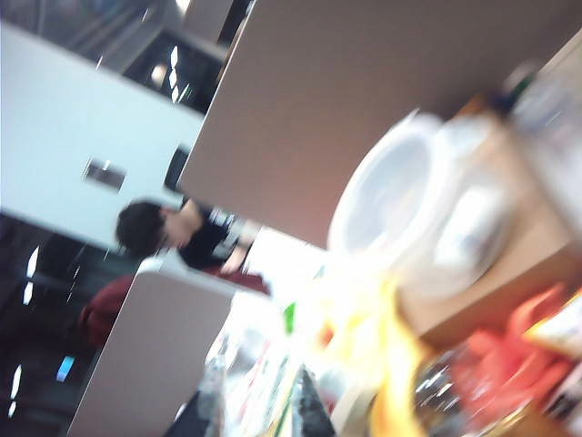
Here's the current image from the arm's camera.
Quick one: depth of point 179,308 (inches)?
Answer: 33.2 inches
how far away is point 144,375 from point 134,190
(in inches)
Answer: 72.5 inches
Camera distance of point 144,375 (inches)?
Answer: 41.4 inches
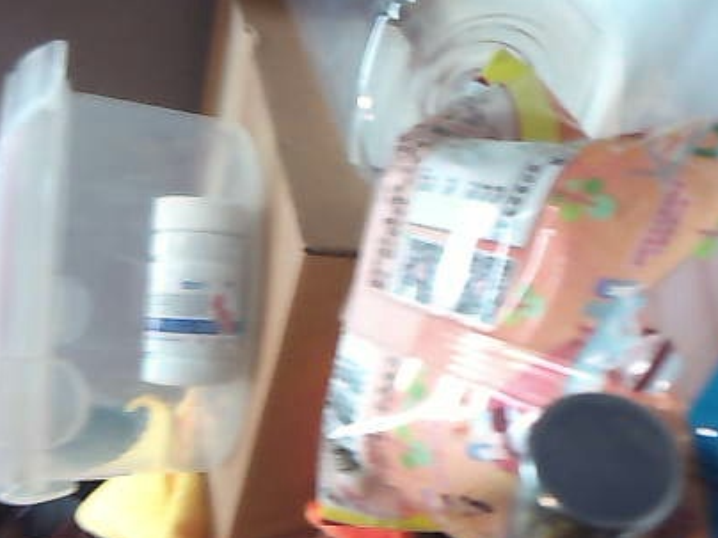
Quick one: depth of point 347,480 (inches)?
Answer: 7.1 inches
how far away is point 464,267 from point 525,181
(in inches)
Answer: 0.7 inches
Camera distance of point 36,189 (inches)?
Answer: 10.0 inches
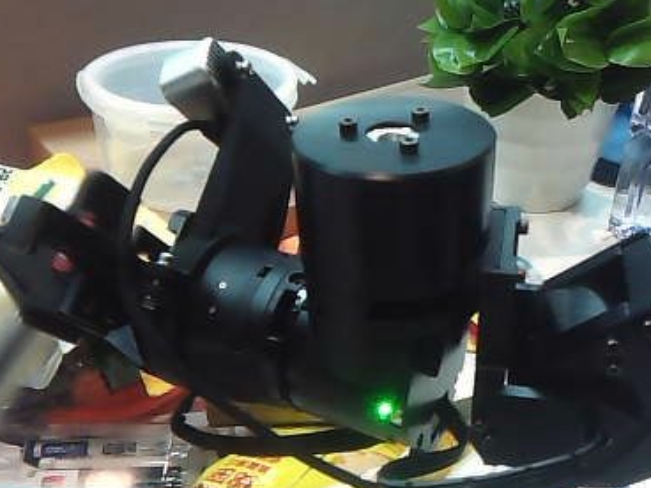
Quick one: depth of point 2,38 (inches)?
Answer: 27.9 inches
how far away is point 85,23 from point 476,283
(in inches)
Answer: 24.0 inches
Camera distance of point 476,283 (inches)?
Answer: 8.8 inches
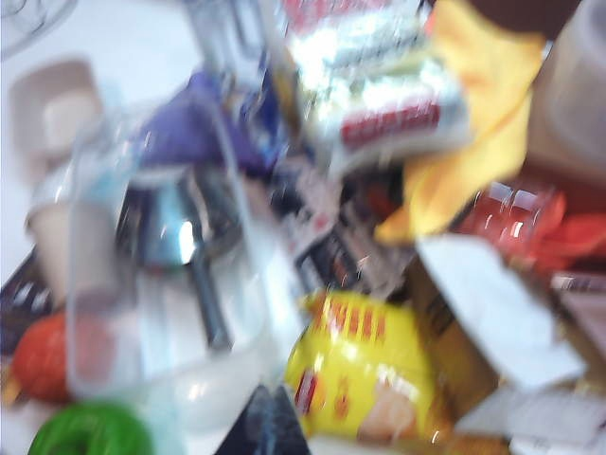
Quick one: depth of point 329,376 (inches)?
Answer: 11.6 inches
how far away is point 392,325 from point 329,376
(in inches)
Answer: 2.4 inches
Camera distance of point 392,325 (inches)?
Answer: 12.6 inches
